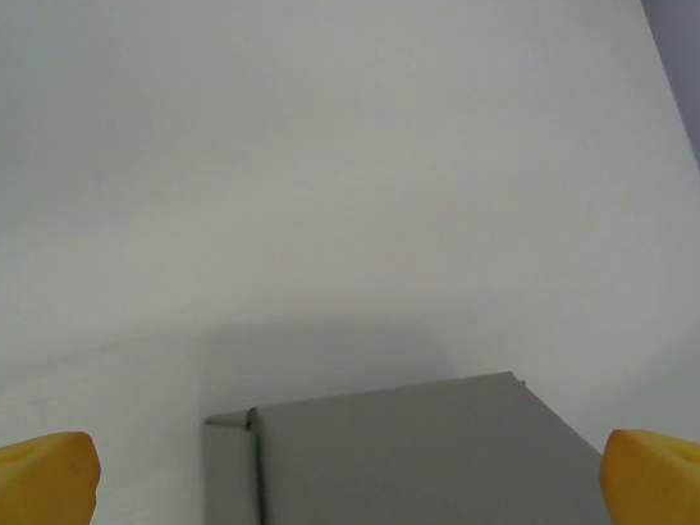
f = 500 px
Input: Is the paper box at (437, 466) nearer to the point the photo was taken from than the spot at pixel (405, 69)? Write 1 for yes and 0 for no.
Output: 1
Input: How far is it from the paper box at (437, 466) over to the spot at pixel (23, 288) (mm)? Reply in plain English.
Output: The real-world distance between the paper box at (437, 466) and the spot at pixel (23, 288) is approximately 161 millimetres.
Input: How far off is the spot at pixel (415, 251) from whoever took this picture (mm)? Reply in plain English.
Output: The spot at pixel (415, 251) sits 292 millimetres from the camera.
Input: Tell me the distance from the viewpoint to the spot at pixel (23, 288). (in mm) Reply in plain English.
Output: Relative to the camera, the spot at pixel (23, 288) sits at a depth of 177 millimetres.
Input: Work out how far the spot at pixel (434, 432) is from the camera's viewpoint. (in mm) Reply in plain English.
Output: Measured from the camera, the spot at pixel (434, 432) is 189 millimetres away.
